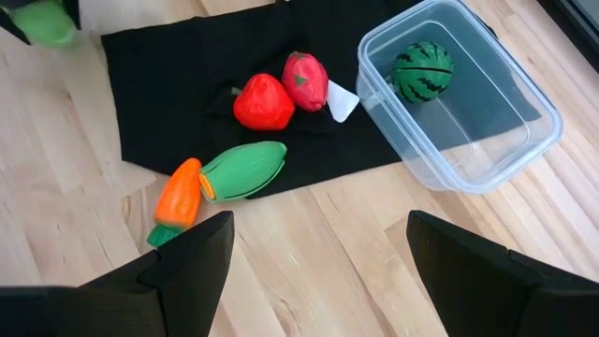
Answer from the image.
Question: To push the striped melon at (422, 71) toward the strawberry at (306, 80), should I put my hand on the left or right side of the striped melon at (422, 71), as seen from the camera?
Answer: Right

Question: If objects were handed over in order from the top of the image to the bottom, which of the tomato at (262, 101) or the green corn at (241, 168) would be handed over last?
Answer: The green corn

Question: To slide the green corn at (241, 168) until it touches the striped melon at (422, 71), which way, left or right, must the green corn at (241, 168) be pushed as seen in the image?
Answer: Right

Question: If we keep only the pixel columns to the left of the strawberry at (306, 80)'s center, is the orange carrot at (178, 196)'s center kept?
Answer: Yes

